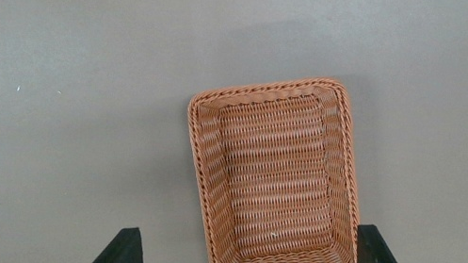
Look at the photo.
* **tool tip to the basket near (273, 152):** 44.7 cm
